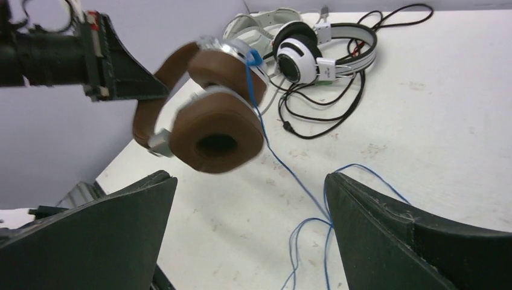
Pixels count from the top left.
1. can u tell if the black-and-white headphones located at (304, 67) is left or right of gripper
I'd say right.
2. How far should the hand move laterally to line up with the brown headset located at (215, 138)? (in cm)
Looks like 3.1 cm left.
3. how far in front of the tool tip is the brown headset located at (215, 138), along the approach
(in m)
Looks like 0.075 m.
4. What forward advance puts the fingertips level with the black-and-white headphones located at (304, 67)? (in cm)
Roughly 34.4 cm ahead of the tips.
